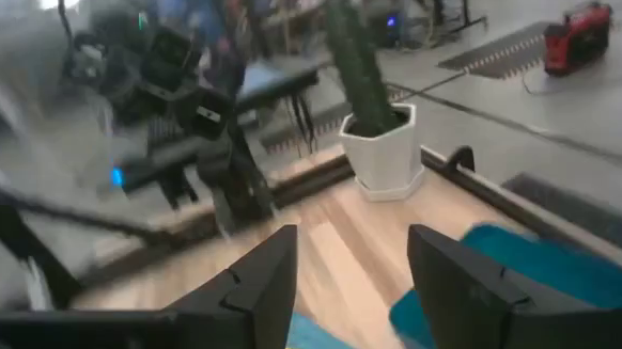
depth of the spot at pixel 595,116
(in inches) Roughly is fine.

88 in

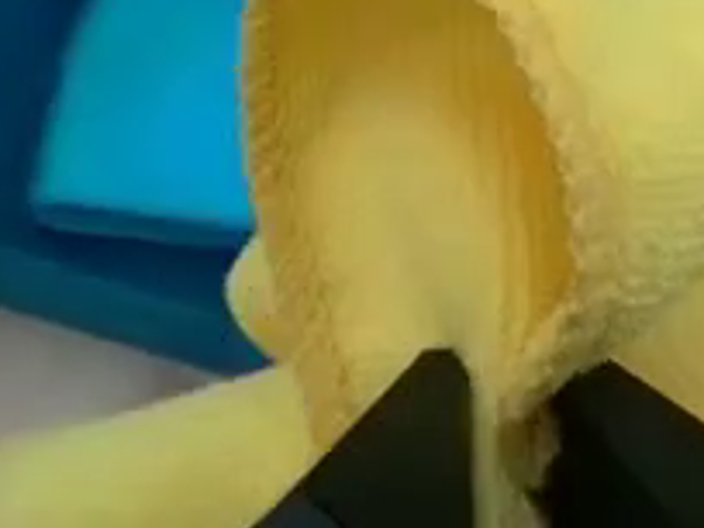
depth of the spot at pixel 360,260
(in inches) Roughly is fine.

5 in

